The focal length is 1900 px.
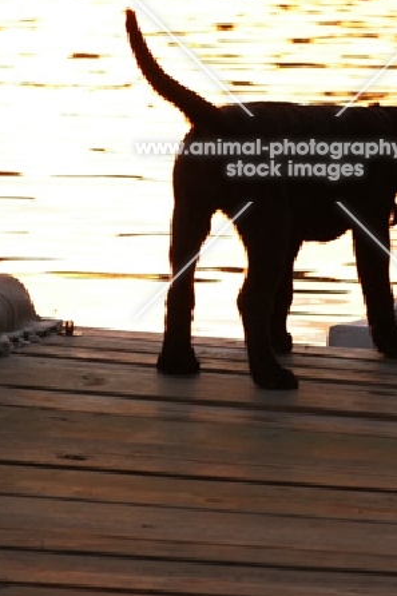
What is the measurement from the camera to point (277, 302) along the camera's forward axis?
5.45 metres

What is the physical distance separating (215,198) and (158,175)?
1090cm

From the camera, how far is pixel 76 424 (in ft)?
15.7

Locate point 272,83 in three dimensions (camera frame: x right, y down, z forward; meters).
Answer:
(0.82, -2.41, 21.21)

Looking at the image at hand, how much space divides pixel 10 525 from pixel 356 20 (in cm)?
2773

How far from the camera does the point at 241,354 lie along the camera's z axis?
5653 mm

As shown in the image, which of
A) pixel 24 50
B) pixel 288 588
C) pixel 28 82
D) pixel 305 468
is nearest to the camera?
pixel 288 588

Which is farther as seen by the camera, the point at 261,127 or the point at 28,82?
the point at 28,82

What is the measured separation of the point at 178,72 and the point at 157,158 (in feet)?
19.9

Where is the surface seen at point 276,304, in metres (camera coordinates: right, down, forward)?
(0.22, 0.02, 5.45)

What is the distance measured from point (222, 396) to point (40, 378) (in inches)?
19.9

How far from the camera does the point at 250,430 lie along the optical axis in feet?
15.6

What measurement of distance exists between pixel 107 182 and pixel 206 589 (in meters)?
11.9

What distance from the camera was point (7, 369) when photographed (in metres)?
5.30

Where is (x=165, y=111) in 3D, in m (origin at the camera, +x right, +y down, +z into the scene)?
(-0.36, -1.97, 20.00)

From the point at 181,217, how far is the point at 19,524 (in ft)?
4.03

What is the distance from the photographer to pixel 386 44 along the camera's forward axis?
2637cm

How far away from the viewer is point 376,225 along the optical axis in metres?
5.14

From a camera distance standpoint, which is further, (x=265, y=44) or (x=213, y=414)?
(x=265, y=44)

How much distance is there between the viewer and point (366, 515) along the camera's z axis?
4.13 meters

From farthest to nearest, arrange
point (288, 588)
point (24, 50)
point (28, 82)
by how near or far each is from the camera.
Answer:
point (24, 50), point (28, 82), point (288, 588)

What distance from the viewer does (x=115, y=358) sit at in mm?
5522

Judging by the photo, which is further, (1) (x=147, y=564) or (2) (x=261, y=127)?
(2) (x=261, y=127)
